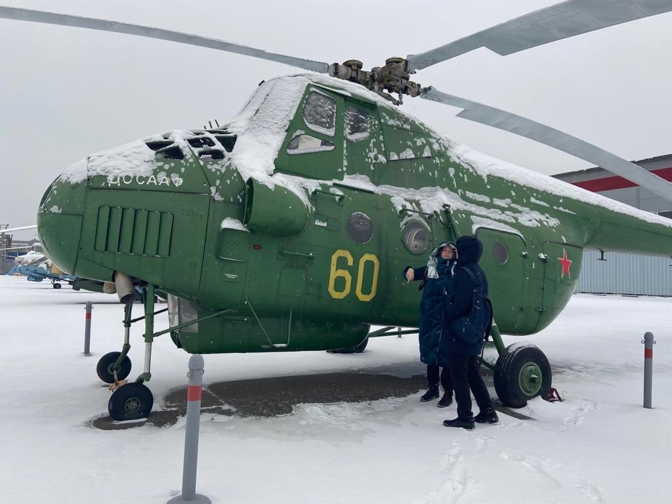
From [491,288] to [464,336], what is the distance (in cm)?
224

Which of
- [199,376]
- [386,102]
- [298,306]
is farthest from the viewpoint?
[386,102]

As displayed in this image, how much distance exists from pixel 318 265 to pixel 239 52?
3698mm

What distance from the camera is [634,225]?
934cm

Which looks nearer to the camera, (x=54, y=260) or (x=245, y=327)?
(x=54, y=260)

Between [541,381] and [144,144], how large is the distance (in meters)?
5.71

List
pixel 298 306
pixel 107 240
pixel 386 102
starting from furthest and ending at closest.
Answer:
pixel 386 102 → pixel 298 306 → pixel 107 240

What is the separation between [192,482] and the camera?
314 cm

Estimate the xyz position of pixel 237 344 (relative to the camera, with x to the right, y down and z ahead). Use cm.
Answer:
(-120, 112, 575)

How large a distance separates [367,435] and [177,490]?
2038mm

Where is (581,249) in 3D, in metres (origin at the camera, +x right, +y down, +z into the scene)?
(4.34, -0.04, 8.39)

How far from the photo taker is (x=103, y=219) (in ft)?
15.5

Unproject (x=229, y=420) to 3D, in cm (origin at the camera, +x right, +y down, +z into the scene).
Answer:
(-116, 183, 516)

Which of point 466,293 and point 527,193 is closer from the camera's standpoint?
point 466,293

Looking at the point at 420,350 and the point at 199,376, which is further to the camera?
the point at 420,350

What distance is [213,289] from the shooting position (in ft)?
17.0

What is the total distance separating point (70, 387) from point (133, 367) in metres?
1.57

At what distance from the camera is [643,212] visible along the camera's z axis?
10031 mm

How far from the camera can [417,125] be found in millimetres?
7105

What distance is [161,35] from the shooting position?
21.5ft

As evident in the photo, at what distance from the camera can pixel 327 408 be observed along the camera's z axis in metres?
5.79

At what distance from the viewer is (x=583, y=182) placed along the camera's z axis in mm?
34188

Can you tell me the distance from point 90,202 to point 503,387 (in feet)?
17.1
